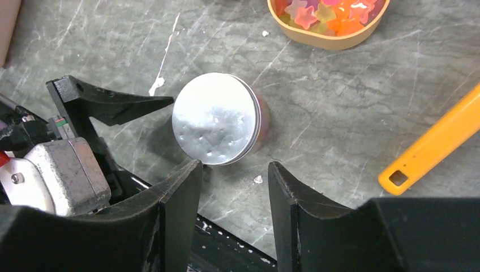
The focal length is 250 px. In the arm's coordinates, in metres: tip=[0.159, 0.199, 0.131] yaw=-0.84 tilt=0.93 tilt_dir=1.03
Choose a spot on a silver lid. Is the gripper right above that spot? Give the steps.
Silver lid: pixel (214, 116)
Where the gripper would land: (281, 152)
Offset right in the image ≈ -0.044 m
Offset up in the image ≈ 0.035 m
Image right, in the arm's axes = (cos(yaw), sin(yaw)) = (cos(-0.84), sin(-0.84)) = (0.667, -0.745)
Image up, in the arm's axes = (-sin(yaw), cos(yaw)) = (0.745, 0.667)
Move = offset right × image right + offset up × image up = -0.044 × (0.667, -0.745) + 0.035 × (0.745, 0.667) = (-0.003, 0.056) m
New position = tip + move = (0.159, 0.199) + (-0.003, 0.056) = (0.156, 0.255) m
Length of the move = √((-0.003)² + 0.056²) = 0.056 m
Lined up (within 0.02 m)? 0.056 ≥ 0.02, so no
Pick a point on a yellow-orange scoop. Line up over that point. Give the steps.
Yellow-orange scoop: pixel (457, 126)
Where the gripper would land: (281, 152)
Offset right in the image ≈ 0.142 m
Offset up in the image ≈ 0.025 m
Image right, in the arm's axes = (cos(yaw), sin(yaw)) = (cos(-0.84), sin(-0.84)) = (0.667, -0.745)
Image up, in the arm's axes = (-sin(yaw), cos(yaw)) = (0.745, 0.667)
Move = offset right × image right + offset up × image up = 0.142 × (0.667, -0.745) + 0.025 × (0.745, 0.667) = (0.113, -0.089) m
New position = tip + move = (0.159, 0.199) + (0.113, -0.089) = (0.272, 0.110) m
Length of the move = √(0.113² + (-0.089)²) = 0.144 m
Lined up already (within 0.02 m)? 0.144 ≥ 0.02, so no
